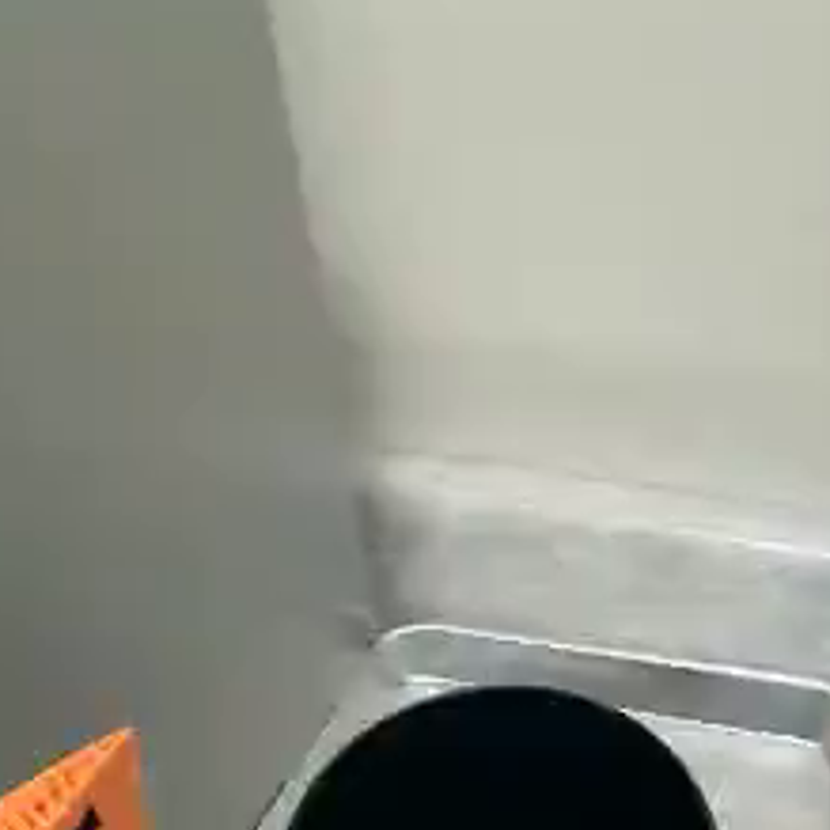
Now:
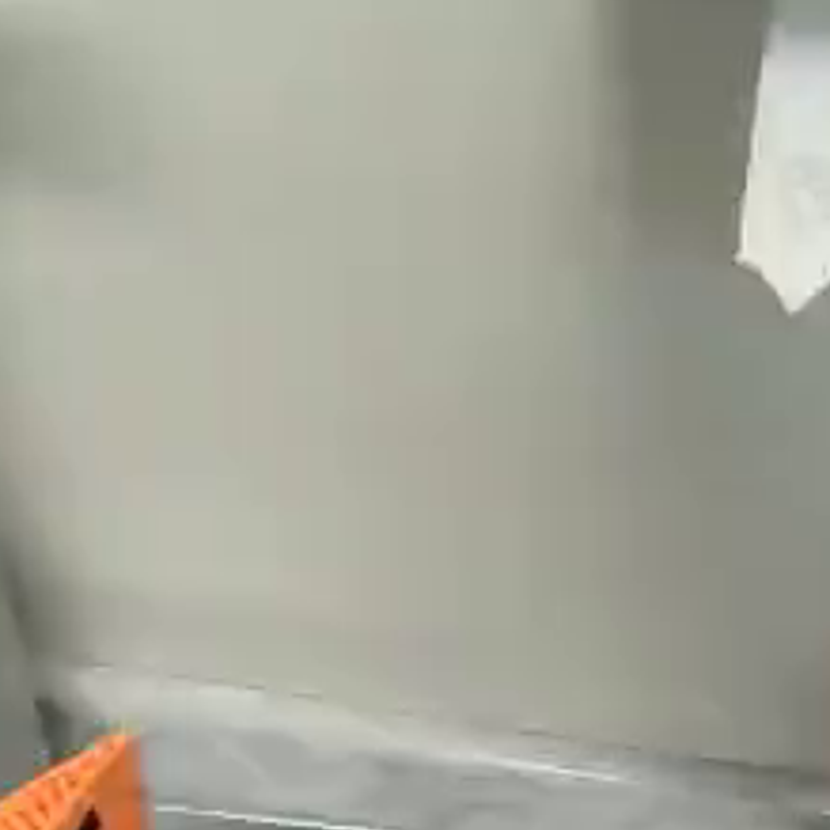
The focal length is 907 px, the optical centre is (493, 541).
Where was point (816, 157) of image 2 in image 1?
out of view
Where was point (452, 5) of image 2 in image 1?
out of view
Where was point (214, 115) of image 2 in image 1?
out of view
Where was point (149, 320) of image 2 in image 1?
out of view
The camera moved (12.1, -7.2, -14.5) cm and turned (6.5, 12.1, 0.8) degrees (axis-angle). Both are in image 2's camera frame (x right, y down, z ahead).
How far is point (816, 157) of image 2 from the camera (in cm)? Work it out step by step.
Same point in image 1: out of view, so can't triangulate
Depth by eye ≈ 19.5 cm
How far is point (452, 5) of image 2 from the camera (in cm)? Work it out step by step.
Same point in image 1: out of view, so can't triangulate
Depth by eye ≈ 36.3 cm
